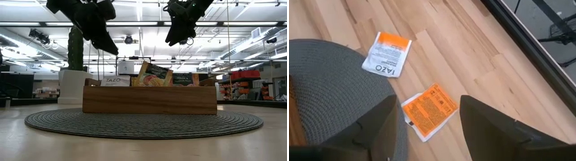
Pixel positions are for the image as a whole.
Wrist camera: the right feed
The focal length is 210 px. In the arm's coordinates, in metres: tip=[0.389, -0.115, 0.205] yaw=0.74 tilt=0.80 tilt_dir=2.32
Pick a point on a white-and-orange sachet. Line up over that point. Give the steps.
White-and-orange sachet: at (387, 54)
Where the gripper would land: (419, 144)
Offset right in the picture ≈ -0.053 m
Offset up in the picture ≈ 0.142 m
Picture right, in the arm's axes = (cos(yaw), sin(yaw)) = (cos(0.74), sin(0.74)) = (0.738, 0.674)
Picture up, in the arm's axes = (-sin(yaw), cos(yaw)) = (-0.674, 0.738)
Move = offset right × picture right + offset up × picture up = -0.053 × (0.738, 0.674) + 0.142 × (-0.674, 0.738) = (-0.135, 0.069) m
New position = tip + move = (0.389, -0.115) + (-0.135, 0.069) = (0.254, -0.046) m
Distance to move = √((-0.135)² + 0.069²) = 0.152 m
Already lined up (within 0.02 m)? 0.152 ≥ 0.02, so no
